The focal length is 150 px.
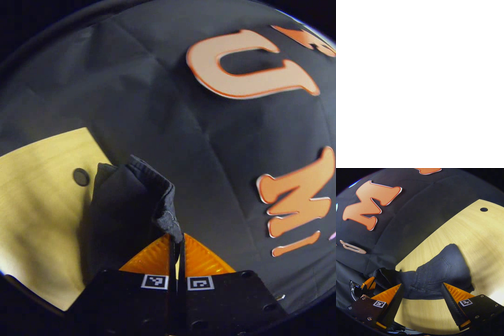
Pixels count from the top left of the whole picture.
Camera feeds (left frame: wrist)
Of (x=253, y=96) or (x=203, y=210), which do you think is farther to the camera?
(x=203, y=210)

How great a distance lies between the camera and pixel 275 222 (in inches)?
15.67

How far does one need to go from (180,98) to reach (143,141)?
19.7 centimetres

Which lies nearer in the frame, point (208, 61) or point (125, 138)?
point (208, 61)

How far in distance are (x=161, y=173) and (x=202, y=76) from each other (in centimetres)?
37.0

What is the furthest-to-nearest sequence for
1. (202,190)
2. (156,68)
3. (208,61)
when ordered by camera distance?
(202,190) > (156,68) > (208,61)

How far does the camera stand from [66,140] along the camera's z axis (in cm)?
39.7

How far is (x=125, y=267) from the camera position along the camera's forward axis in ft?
0.252

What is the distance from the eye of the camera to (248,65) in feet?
0.835

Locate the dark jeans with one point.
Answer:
(127,205)

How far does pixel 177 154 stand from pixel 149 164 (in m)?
0.113

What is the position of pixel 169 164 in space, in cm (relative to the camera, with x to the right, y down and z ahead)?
(0.5, -1.3, 48.9)

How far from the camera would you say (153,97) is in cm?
40.8

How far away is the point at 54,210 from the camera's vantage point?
0.267 metres

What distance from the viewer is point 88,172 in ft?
1.437

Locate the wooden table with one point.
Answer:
[20,210]

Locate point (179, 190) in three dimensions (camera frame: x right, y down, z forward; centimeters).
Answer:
(4.0, 9.1, 52.3)

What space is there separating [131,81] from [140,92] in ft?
0.197

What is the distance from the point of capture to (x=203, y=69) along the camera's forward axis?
11.90 inches
